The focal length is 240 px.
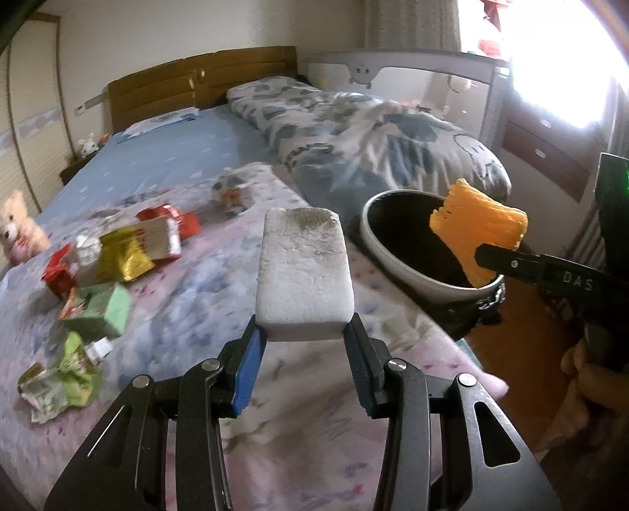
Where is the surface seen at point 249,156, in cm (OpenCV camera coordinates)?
(-17.7, -33.2, 73.1)

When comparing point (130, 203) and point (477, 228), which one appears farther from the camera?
point (130, 203)

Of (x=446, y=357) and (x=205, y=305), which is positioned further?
(x=205, y=305)

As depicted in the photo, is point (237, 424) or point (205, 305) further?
point (205, 305)

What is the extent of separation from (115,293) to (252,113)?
1.16 metres

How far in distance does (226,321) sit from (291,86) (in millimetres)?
1898

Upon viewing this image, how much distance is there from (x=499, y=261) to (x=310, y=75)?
224.2 centimetres

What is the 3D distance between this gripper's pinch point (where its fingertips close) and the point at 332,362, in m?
0.06

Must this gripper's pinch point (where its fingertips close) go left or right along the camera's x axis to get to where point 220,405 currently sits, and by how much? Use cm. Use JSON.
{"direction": "left", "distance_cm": 2.5}

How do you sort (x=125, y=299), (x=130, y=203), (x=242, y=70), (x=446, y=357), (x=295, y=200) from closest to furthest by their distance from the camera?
(x=446, y=357)
(x=125, y=299)
(x=295, y=200)
(x=130, y=203)
(x=242, y=70)

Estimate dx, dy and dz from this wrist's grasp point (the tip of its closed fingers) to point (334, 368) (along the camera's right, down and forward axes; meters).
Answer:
(0.023, 0.046, 0.035)

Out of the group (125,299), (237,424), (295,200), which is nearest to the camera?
(237,424)

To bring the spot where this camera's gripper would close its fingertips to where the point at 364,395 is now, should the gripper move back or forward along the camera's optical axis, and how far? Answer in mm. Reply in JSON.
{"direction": "back", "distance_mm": 61}

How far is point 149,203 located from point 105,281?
220 mm

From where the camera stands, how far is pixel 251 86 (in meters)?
1.59

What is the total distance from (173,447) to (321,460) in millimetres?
104

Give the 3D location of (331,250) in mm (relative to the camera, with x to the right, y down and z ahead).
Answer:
(15, -4, 125)

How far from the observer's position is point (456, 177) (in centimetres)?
40.2

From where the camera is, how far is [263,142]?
33.25 inches

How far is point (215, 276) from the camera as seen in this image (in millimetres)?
238

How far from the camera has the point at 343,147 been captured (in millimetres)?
436

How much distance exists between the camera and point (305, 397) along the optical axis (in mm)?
150

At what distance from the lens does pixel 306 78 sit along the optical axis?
69.34 inches

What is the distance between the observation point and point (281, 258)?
0.12 metres

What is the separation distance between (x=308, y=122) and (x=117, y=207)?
63.2cm

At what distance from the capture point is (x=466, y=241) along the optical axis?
152 millimetres

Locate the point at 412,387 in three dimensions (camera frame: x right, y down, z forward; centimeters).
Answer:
(3.3, 3.9, 6.0)
